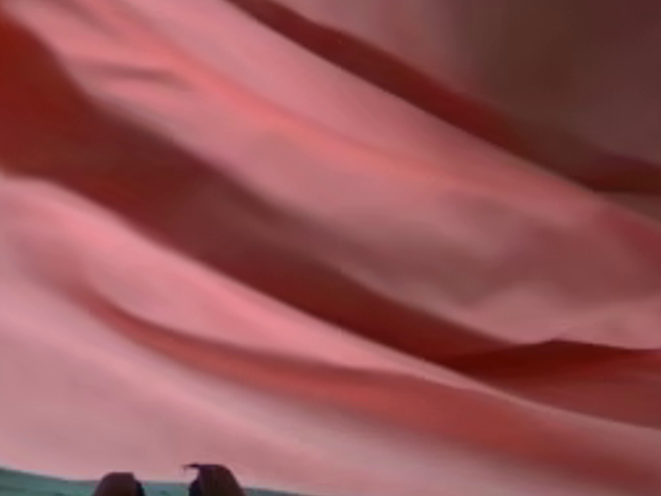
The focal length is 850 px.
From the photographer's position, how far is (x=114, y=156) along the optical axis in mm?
214

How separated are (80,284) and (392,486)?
3.68 inches

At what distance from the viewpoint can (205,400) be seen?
218 mm

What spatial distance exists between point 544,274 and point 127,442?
11.1 cm

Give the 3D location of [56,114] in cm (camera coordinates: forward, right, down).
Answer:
(21.5, -7.2, -3.5)

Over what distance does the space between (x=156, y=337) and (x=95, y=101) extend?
0.209ft

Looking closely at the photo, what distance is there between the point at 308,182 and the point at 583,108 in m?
0.07

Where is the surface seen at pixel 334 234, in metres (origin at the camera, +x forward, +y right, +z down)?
(0.215, 0.000, -0.003)

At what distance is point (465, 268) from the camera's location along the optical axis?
0.21 meters

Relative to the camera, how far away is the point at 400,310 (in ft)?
0.69

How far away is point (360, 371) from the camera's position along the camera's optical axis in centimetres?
21.3

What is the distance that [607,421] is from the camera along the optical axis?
20.5 centimetres

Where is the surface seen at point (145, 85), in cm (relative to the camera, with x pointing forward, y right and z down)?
(21.7, -4.8, -4.3)

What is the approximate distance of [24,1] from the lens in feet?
0.71

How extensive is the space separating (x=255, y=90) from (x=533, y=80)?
65mm

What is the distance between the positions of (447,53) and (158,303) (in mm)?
93

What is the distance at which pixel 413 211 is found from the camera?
0.705 ft

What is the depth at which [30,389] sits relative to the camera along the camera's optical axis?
21.9 centimetres
